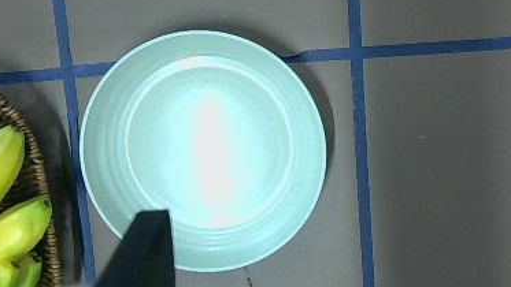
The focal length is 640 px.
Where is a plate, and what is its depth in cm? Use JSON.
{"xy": [202, 127], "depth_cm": 52.6}
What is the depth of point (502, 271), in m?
0.542
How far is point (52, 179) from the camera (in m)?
0.541
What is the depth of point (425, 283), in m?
0.545
